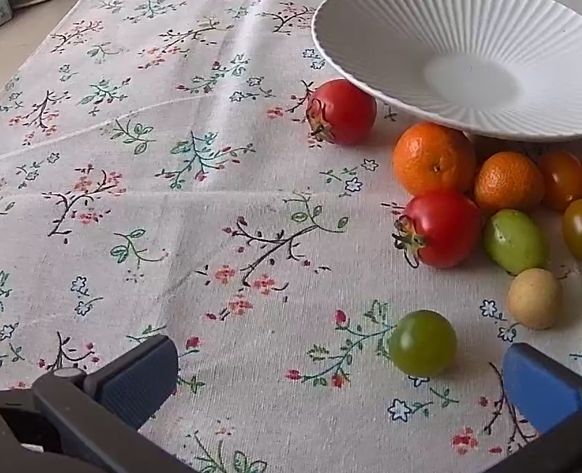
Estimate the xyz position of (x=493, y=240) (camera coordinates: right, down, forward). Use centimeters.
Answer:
(9.3, 0.2, 22.2)

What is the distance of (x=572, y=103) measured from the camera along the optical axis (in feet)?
0.864

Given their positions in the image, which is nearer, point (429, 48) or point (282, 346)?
point (282, 346)

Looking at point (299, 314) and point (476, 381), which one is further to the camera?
point (299, 314)

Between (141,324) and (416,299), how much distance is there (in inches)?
5.01

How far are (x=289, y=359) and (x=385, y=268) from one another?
63mm

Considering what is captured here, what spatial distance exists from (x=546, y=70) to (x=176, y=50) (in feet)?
0.877

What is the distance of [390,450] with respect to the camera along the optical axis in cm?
18.3

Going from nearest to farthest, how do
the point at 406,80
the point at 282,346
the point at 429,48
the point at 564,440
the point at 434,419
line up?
the point at 564,440 → the point at 434,419 → the point at 282,346 → the point at 406,80 → the point at 429,48

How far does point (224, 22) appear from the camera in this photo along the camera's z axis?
15.16 inches

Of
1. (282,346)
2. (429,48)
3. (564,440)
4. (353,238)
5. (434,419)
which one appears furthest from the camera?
(429,48)

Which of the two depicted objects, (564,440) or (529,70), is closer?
(564,440)

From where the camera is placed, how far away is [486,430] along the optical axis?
184 millimetres

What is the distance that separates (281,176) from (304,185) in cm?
1.4

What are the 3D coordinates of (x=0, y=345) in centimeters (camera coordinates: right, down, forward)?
(-14.8, 5.5, 22.3)

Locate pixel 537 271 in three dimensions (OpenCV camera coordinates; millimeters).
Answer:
(108, 16, 205)

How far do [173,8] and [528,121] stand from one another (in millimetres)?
317

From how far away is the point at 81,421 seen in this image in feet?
0.257

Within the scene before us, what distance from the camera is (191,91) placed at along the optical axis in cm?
33.0

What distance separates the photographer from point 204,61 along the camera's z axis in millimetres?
350

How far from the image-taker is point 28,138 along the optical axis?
1.047 ft

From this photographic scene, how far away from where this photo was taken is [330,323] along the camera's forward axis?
8.73 inches

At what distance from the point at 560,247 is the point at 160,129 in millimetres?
244
